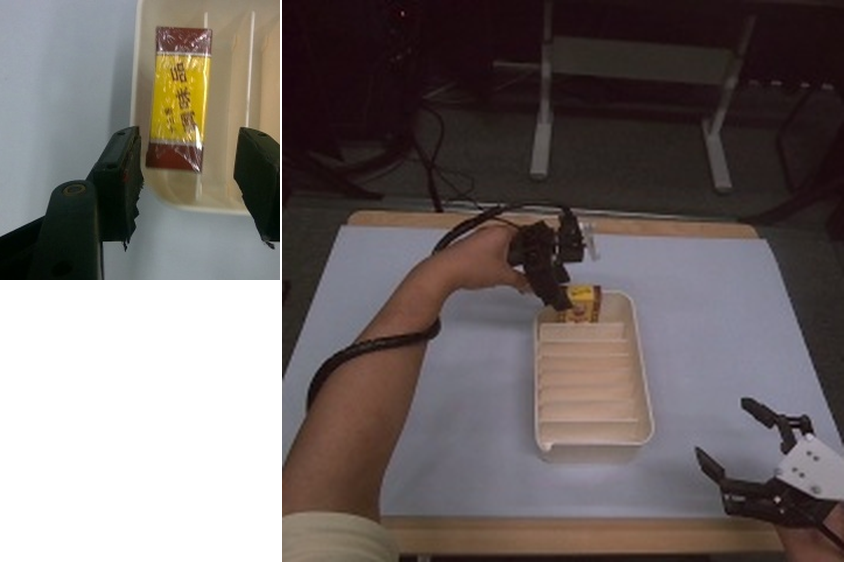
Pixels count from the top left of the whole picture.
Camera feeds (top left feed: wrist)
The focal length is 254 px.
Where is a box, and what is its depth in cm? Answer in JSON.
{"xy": [181, 98], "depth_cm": 12.6}
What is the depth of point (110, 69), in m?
0.24
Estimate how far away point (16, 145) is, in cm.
25.0
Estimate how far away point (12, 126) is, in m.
0.25
